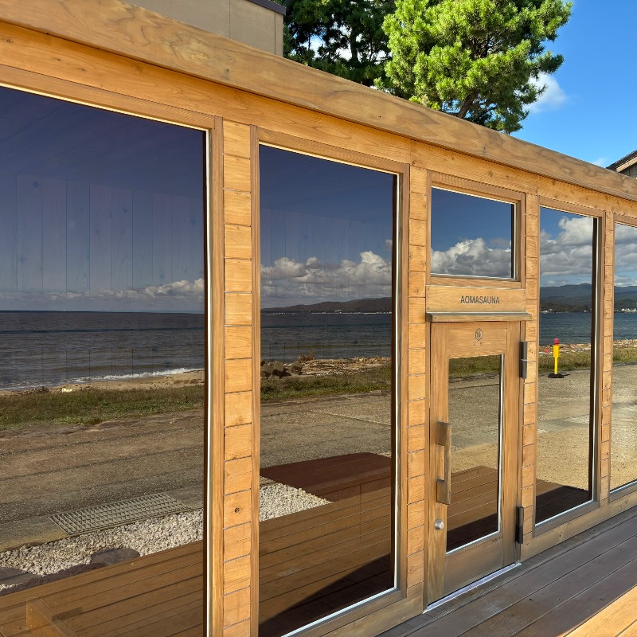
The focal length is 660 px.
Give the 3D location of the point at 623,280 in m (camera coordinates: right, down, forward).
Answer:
(2.25, -0.28, 4.87)

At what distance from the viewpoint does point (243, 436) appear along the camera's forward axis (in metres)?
2.51

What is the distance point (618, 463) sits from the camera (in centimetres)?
486

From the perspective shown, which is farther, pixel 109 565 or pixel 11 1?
pixel 109 565

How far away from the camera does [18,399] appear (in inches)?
89.0

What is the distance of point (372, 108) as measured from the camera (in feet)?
9.49

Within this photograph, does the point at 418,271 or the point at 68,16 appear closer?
the point at 68,16

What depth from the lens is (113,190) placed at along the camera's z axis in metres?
2.54

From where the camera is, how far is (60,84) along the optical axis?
2031mm

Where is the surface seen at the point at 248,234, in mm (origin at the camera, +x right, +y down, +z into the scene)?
(-264, -318, 2502)

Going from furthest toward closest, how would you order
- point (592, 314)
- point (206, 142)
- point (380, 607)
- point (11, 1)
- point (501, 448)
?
1. point (592, 314)
2. point (501, 448)
3. point (380, 607)
4. point (206, 142)
5. point (11, 1)

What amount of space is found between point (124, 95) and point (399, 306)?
1.57m

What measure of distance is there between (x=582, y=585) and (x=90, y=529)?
2.60 m

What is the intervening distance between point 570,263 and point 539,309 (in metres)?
0.60

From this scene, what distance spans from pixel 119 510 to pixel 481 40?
11.6 metres

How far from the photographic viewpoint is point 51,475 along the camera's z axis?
2352 millimetres

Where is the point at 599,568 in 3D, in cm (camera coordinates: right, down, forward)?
(161, 143, 378)

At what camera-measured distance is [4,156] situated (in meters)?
2.21

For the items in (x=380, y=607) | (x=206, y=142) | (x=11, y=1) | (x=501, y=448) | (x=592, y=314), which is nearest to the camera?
(x=11, y=1)

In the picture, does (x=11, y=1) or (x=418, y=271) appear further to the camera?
(x=418, y=271)

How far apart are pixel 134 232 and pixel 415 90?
10.4 meters

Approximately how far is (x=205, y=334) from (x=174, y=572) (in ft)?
2.99

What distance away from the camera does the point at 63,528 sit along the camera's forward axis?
2.40m
